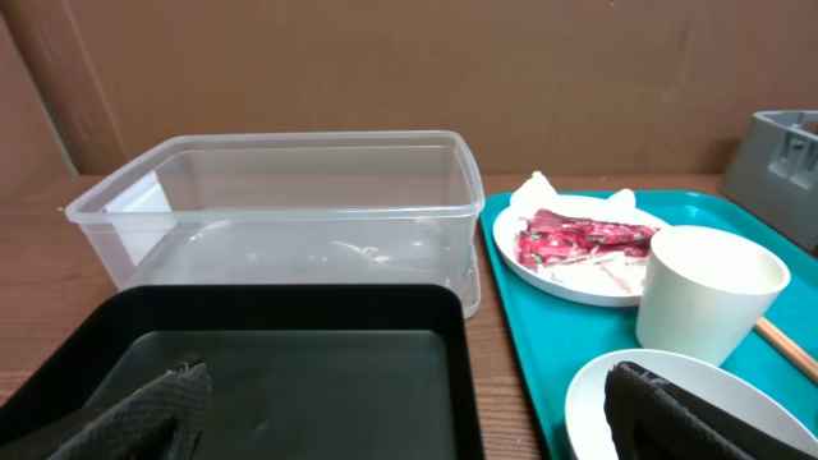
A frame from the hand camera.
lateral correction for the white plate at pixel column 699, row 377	right
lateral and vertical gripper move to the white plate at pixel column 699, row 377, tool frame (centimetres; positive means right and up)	(17, -11)
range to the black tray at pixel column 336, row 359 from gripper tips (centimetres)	23
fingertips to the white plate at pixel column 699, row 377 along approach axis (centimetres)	11
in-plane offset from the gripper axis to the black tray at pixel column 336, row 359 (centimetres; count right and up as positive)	(-6, -15)
